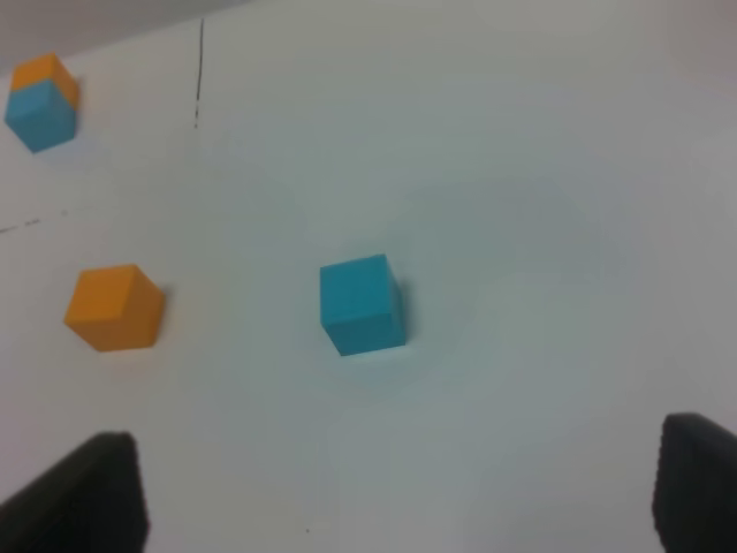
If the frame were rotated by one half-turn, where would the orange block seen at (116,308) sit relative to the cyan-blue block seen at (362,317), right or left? Right.
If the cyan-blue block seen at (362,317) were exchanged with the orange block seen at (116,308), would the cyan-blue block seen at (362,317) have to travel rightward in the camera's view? No.
